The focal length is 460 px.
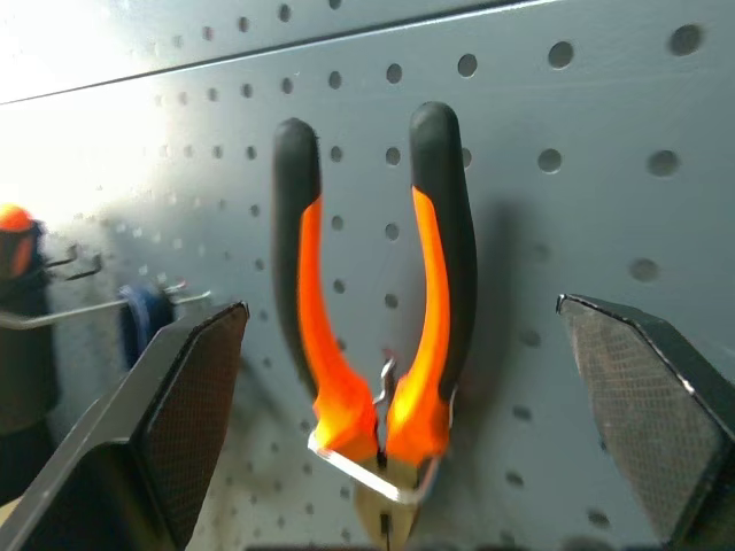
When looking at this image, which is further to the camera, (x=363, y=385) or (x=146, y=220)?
(x=146, y=220)

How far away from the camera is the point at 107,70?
25.9cm

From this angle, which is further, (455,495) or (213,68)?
(213,68)

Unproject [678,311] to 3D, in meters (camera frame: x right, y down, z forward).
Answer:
(0.077, 0.009, 0.110)

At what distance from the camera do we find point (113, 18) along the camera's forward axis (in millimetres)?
242

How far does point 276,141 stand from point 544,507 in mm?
137

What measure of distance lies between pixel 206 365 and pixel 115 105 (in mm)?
247

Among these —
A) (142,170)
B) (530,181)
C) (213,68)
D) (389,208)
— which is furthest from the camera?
(142,170)

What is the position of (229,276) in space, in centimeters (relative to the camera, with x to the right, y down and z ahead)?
(-6.5, 0.1, 22.3)

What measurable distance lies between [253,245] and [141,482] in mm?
150

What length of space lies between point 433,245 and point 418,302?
44mm

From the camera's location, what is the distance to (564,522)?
140mm

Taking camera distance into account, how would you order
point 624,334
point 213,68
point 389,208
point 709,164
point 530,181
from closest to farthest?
1. point 624,334
2. point 709,164
3. point 530,181
4. point 389,208
5. point 213,68

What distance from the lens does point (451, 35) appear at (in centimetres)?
12.9

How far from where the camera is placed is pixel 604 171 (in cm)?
11.3

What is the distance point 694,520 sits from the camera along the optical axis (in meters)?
0.062

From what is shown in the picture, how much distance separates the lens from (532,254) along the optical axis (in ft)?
0.420

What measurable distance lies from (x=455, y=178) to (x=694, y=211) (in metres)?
0.055

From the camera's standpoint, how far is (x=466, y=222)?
0.373ft

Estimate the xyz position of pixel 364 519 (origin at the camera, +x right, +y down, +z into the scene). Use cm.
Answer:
(0.1, 8.9, 16.4)

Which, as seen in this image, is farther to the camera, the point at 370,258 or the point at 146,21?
the point at 146,21

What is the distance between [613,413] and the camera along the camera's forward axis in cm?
8.1
